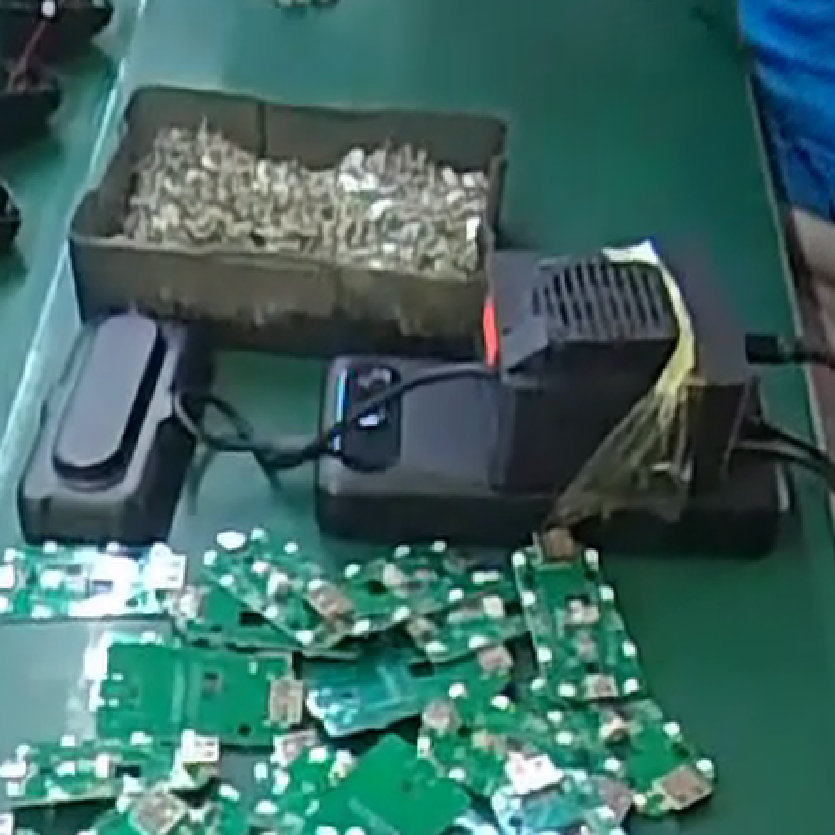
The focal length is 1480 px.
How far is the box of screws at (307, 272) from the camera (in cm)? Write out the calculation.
Opposite edges: (78, 206), (490, 245)
Physical size ≈ 16.6 cm
Size in the image = √((490 − 78)² + (245 − 206)²) = 414 px
Depth = focal length × physical size ÷ size in the image = 1480 × 16.6 ÷ 414 = 59.3 cm
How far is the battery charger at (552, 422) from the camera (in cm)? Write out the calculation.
Opposite edges: (314, 466), (786, 484)
Physical size ≈ 15.5 cm
Size in the image = √((786 − 314)² + (484 − 466)²) = 472 px
Depth = focal length × physical size ÷ size in the image = 1480 × 15.5 ÷ 472 = 48.6 cm
